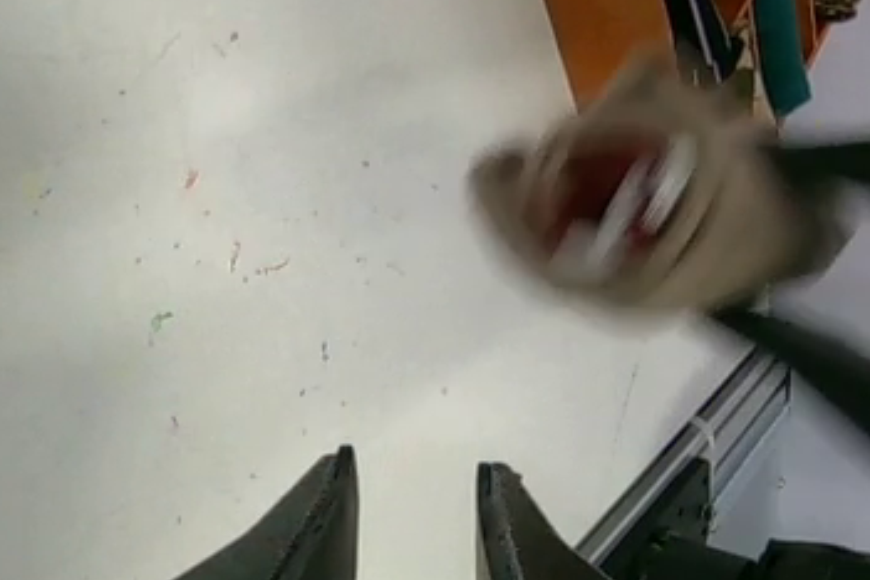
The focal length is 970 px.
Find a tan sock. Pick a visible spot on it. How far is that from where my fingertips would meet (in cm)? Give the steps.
Where the fingertips would meet: at (416, 478), depth ≈ 14.9 cm
Tan sock: at (742, 234), depth ≈ 17.9 cm
Forward = object depth − fingertip depth = 17.9 − 14.9 = 3.0 cm
Right of the fingertips ≈ 5.9 cm
Down from the fingertips ≈ -4.2 cm
Total distance = √(forward² + right² + down²) = √(3.0² + 5.9² + (-4.2)²) = 7.8 cm
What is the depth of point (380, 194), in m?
0.33
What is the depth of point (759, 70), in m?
0.47
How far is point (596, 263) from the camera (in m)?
0.17
